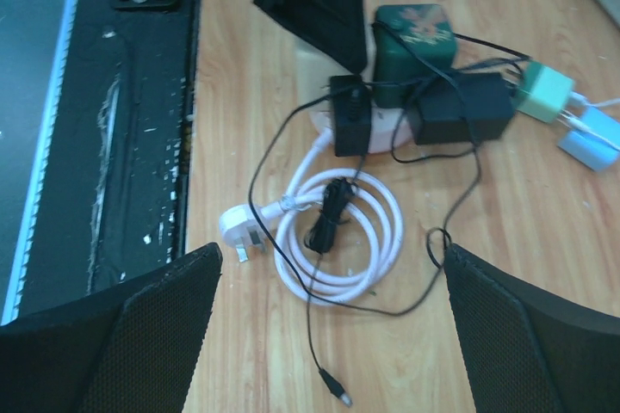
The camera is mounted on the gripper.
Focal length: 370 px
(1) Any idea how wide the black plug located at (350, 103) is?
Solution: around 1 inch
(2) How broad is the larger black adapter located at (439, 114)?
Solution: around 2 inches
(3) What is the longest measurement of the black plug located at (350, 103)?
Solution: around 2 inches
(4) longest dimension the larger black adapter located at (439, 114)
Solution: around 3 inches
